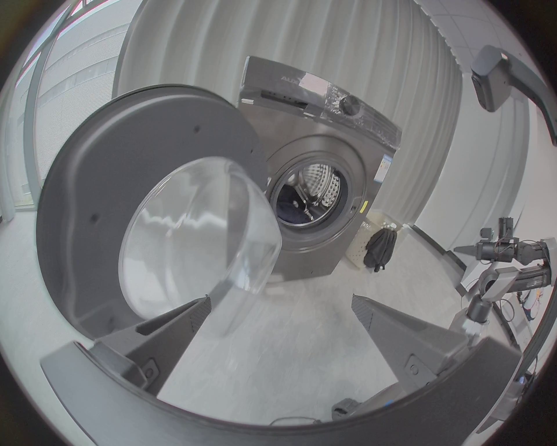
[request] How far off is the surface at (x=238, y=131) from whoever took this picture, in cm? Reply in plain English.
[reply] 19.3 cm from the camera.
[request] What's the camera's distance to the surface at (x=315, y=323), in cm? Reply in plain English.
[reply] Estimated at 59.7 cm.
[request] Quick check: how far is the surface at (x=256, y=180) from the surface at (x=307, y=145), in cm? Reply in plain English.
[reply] It's about 19.9 cm.
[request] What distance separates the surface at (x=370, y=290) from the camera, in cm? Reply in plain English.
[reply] Close to 81.1 cm.
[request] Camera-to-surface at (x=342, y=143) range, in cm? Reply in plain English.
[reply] I'd estimate 41.0 cm.
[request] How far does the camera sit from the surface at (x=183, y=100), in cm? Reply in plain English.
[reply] Maybe 10.0 cm.
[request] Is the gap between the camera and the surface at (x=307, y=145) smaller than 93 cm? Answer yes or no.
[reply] Yes.
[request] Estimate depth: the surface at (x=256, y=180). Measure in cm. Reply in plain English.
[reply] Around 31.8 cm.
